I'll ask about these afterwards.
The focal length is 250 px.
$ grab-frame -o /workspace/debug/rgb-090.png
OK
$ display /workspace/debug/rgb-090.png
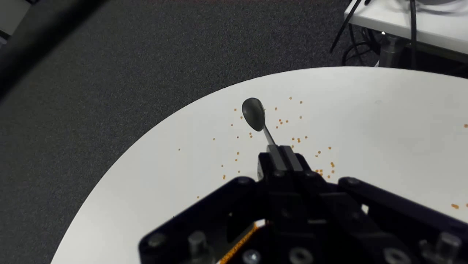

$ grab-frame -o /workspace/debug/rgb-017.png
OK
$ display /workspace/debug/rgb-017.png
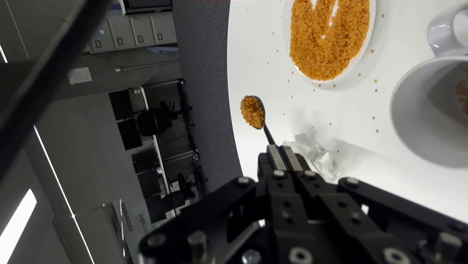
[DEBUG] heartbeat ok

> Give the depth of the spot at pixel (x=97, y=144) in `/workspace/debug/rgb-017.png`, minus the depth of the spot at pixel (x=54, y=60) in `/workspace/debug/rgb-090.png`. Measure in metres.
1.931 metres
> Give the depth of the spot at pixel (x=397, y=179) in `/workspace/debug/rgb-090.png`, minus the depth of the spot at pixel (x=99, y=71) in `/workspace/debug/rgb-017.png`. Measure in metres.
-3.574 metres
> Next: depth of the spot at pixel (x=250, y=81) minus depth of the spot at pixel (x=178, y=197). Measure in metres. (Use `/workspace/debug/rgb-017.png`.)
Approx. -4.046 metres
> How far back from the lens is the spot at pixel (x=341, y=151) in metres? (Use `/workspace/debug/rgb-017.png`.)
Approx. 0.432 metres
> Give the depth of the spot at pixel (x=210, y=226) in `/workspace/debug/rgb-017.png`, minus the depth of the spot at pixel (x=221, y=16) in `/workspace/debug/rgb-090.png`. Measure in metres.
-1.599 metres
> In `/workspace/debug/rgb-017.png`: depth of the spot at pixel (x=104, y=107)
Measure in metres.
Approx. 4.299 metres
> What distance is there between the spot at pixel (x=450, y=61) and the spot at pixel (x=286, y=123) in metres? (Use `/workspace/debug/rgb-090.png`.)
Approx. 0.294 metres
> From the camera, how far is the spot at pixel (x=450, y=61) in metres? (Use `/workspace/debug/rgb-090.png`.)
Approx. 0.428 metres
